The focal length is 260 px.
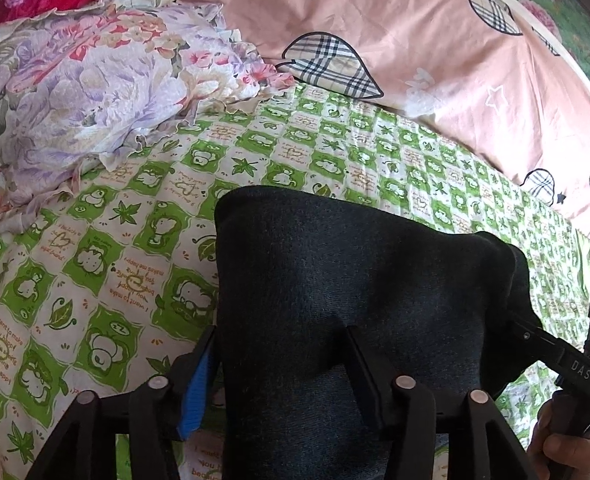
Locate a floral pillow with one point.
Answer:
(72, 82)

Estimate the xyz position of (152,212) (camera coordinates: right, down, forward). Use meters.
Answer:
(-0.111, -0.024, 0.185)

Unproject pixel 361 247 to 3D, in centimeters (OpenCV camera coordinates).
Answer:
(3.3, 0.3, 13.1)

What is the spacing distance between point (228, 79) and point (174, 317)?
323 millimetres

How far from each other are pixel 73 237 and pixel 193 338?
0.12 metres

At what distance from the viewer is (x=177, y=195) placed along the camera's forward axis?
20.1 cm

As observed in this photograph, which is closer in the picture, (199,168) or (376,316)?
(376,316)

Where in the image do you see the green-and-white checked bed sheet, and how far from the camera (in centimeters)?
[72, 275], 13.2 centimeters

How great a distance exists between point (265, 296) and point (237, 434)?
0.06 metres

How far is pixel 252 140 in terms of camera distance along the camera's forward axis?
269 mm

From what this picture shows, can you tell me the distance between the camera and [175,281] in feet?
0.51

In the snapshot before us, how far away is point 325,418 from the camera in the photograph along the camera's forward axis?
84 millimetres

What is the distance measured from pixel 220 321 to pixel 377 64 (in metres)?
0.46

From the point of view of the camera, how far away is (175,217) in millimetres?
187

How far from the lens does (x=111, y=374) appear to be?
0.11 meters

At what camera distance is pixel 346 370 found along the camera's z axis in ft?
0.31

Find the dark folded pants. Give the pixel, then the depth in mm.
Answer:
[351,317], 113 mm

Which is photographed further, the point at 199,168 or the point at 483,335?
the point at 199,168

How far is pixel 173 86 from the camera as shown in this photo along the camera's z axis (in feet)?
0.82

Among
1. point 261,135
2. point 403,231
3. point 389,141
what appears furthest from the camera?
point 389,141
